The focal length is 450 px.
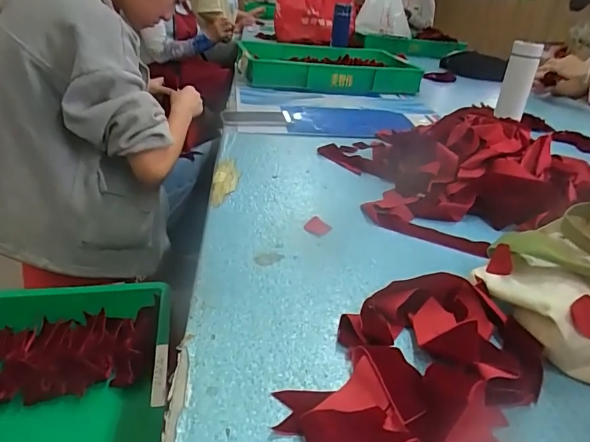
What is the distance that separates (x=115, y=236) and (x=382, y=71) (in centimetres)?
89.8

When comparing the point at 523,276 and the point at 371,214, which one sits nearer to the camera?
the point at 523,276

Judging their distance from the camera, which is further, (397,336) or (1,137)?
(1,137)

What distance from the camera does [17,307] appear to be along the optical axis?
2.282ft

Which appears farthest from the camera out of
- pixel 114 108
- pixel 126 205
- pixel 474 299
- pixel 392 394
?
pixel 126 205

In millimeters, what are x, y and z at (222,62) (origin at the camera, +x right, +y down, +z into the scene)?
(-338, -737, 2107)

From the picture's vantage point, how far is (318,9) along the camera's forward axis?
203.8 cm

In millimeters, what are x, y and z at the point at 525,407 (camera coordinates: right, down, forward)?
(193, 156, 371)

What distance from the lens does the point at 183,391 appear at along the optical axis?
0.361 metres

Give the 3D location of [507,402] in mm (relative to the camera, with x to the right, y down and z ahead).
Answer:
(172, 147, 359)

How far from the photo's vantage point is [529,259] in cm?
50.4

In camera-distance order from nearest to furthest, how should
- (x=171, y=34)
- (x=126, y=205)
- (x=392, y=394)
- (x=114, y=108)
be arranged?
(x=392, y=394), (x=114, y=108), (x=126, y=205), (x=171, y=34)

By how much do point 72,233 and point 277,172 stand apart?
40.3 cm

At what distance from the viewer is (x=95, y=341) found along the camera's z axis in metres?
0.693

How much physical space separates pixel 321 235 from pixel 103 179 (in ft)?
1.533

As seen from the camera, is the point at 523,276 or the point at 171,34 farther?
the point at 171,34

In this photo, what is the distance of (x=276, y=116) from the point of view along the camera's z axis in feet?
3.480

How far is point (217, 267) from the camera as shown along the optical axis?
516 millimetres

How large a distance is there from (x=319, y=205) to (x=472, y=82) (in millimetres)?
1318

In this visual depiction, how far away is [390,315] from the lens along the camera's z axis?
0.445m

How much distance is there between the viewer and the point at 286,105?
1.179m

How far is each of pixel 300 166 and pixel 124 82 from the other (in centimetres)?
32.0

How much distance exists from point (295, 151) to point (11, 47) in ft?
1.603
